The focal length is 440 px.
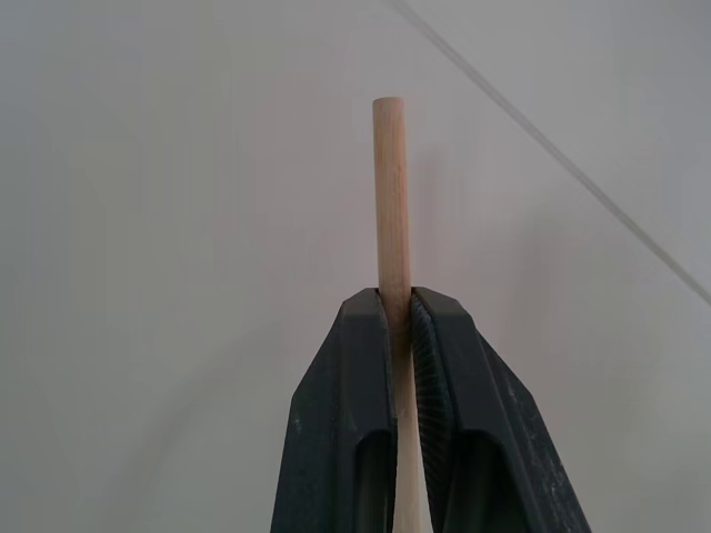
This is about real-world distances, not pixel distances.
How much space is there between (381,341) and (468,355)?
0.014 metres

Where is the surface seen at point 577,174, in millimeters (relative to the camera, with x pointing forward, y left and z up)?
(171, -88, 37)

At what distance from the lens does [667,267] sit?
164mm

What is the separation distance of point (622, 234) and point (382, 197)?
4.65 inches

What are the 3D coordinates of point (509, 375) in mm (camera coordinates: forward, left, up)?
(71, -25, -18)

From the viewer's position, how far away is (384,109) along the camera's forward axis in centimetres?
9.8

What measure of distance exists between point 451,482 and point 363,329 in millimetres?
27

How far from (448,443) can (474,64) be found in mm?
169

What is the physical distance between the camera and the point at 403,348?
0.092 meters

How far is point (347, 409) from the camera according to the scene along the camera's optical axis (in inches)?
2.41

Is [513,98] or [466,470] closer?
[466,470]

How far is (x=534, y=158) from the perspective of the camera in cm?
17.2

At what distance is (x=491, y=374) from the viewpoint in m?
0.068

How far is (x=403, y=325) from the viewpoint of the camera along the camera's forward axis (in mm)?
93

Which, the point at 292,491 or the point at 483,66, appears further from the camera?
the point at 483,66

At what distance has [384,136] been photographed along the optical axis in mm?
97

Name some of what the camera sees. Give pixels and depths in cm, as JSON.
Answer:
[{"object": "wooden chopsticks", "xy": [391, 199], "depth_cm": 9.7}]
